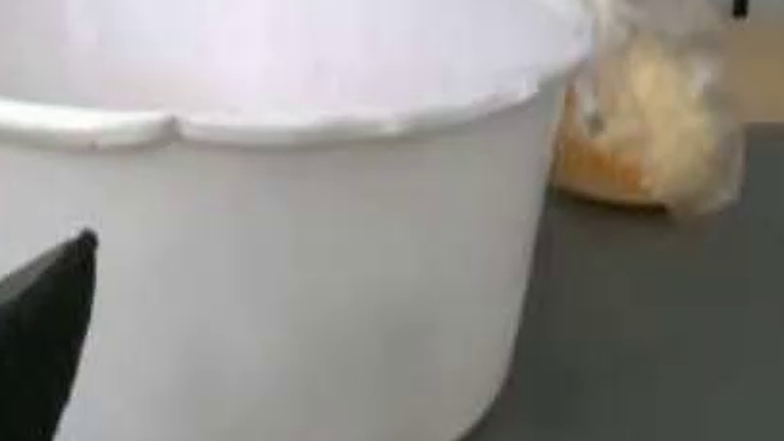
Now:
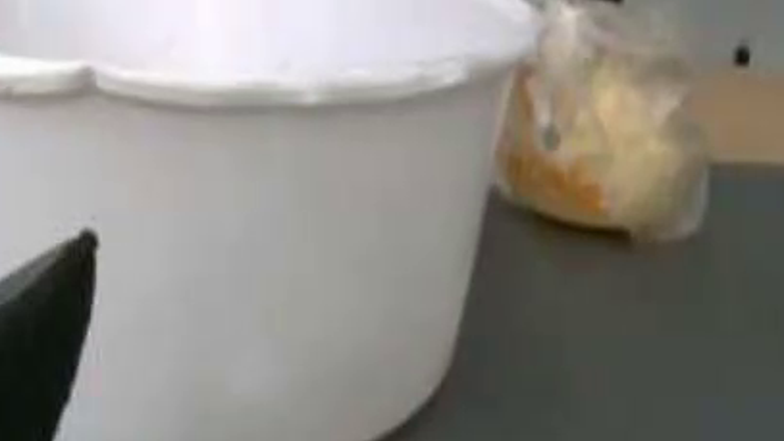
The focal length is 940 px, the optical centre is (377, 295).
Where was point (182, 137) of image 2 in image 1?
[262, 177]
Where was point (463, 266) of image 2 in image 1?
[522, 268]
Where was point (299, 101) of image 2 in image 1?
[379, 132]
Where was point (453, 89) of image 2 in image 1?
[524, 104]
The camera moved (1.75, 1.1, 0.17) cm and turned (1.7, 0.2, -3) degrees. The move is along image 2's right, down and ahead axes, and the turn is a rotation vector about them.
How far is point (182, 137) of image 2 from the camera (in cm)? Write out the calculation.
Same point in image 1: (262, 177)
Lens distortion: small, but non-square pixels can throw off triangulation
Estimated depth ≈ 20.3 cm
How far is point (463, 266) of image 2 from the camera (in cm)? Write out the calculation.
Same point in image 1: (522, 268)
Lens distortion: small
With the camera's turn undone = (522, 268) rotated by (-1.7, -0.2, 3) degrees = (519, 303)
Parallax in x = 519 - 463 = 56 px
Pixels from centre = 519 - 377 = 142 px
Depth = (focal length · move right - pixels from centre · move ahead) / parallax = (940 · 1.75 - 142 · 0.17) / 56 = (1645 - 24.14) / 56 = 1620.86 / 56 = 28.9 cm
